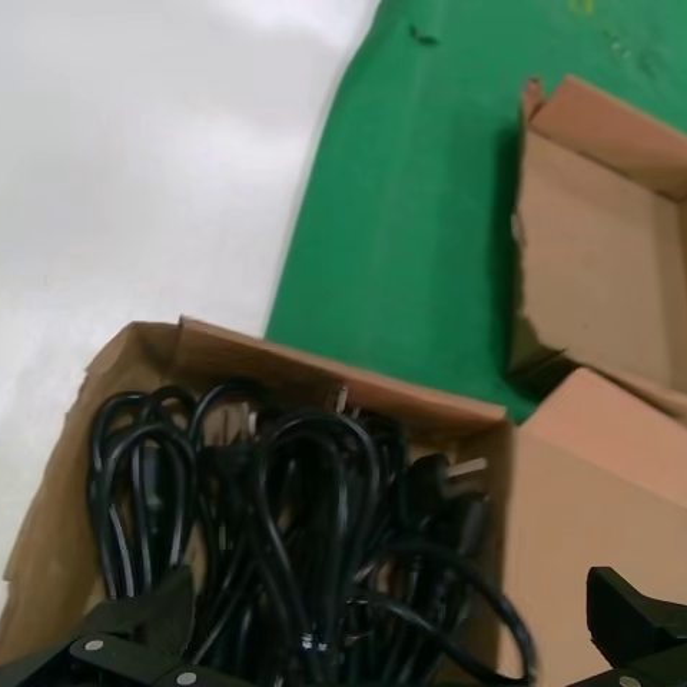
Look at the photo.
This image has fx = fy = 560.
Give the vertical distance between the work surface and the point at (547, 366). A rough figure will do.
3 cm.
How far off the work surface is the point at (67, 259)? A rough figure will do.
0 cm.
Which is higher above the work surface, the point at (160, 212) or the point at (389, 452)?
The point at (389, 452).
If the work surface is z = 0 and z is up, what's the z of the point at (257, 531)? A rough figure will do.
6 cm.
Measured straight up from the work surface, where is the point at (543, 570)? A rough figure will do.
4 cm.
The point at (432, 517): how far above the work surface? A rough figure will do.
4 cm.
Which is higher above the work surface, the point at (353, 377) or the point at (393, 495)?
The point at (353, 377).
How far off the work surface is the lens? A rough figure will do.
30 cm.
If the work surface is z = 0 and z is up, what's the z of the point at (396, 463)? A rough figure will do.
2 cm.
